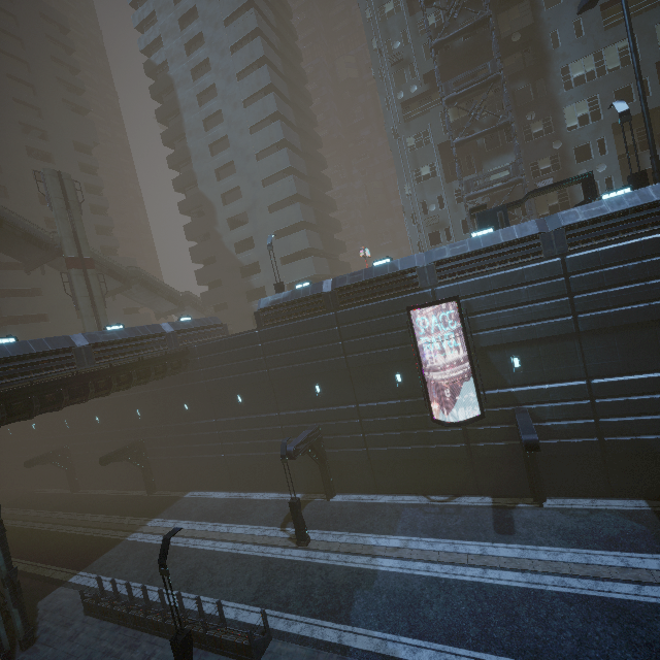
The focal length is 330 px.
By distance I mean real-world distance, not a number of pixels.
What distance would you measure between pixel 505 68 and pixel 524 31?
7.91ft

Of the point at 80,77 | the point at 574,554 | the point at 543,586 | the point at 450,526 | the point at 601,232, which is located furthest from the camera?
the point at 80,77

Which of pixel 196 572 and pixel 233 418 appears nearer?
pixel 196 572

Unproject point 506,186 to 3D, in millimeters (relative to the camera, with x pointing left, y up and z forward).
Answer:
(-14001, 11389, 26125)

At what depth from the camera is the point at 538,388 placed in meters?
16.5

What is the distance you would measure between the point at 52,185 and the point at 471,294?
1414 inches

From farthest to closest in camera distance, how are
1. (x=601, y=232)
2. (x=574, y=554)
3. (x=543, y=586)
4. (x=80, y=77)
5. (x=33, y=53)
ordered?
(x=80, y=77) → (x=33, y=53) → (x=601, y=232) → (x=574, y=554) → (x=543, y=586)

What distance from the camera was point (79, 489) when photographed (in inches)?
1364

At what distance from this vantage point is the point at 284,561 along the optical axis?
55.7ft

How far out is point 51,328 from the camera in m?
38.5

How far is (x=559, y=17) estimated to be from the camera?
25.3 m

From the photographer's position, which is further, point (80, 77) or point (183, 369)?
point (80, 77)

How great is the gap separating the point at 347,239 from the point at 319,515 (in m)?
52.9

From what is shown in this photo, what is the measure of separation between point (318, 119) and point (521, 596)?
72.7 m

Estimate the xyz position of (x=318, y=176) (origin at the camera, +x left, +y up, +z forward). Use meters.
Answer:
(1.52, 19.68, 42.41)

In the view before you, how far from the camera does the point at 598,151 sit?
1000 inches

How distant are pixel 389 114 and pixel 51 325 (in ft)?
146

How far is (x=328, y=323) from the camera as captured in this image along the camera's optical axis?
20719mm

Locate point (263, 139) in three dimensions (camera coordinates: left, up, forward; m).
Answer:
(7.39, 21.13, 36.66)

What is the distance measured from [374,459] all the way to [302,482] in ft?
19.9

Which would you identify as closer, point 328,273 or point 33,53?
point 328,273

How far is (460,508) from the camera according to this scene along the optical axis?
1783 cm

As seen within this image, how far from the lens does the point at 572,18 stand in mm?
25000
